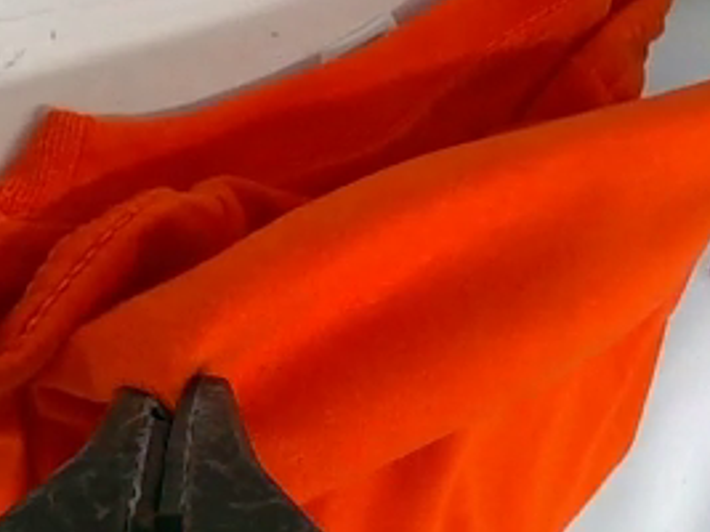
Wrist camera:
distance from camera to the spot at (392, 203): 7 in
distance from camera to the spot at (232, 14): 8 in
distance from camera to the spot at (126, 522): 3 in
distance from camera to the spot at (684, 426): 23 in
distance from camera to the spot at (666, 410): 22 in
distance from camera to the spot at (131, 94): 7 in
